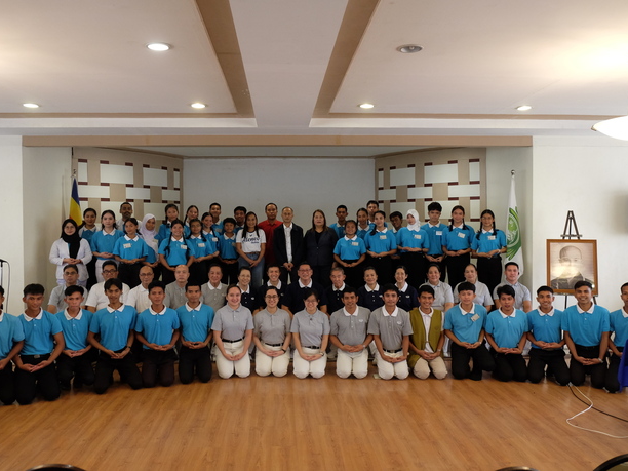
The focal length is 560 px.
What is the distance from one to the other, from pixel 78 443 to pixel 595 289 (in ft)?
21.8

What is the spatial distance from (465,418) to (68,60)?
173 inches

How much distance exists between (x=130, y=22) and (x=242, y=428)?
3.13 meters

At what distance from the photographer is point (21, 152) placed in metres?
7.41

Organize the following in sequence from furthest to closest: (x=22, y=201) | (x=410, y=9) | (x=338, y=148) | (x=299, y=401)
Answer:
(x=338, y=148) → (x=22, y=201) → (x=299, y=401) → (x=410, y=9)

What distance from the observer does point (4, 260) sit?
7351 millimetres

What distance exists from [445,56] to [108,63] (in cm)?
272

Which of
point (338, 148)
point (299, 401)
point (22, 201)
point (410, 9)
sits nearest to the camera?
point (410, 9)

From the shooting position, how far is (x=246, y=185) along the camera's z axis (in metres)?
10.4

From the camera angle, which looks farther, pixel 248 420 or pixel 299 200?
pixel 299 200

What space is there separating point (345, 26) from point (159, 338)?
370 cm

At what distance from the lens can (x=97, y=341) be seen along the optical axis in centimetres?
582

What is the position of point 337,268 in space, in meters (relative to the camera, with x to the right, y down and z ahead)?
(0.28, 0.40, 6.81)

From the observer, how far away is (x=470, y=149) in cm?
903

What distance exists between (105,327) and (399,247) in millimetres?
3862

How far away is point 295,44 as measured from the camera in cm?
385

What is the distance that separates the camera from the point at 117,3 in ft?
10.9

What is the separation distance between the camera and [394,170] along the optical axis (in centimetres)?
1012

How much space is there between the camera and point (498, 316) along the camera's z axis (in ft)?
20.3

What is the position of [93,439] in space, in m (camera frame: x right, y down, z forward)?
(-1.68, 1.56, 4.28)

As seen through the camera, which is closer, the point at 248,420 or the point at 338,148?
the point at 248,420

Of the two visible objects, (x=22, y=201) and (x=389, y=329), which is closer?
(x=389, y=329)

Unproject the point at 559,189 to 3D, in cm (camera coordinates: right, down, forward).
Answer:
(340, -64, 786)
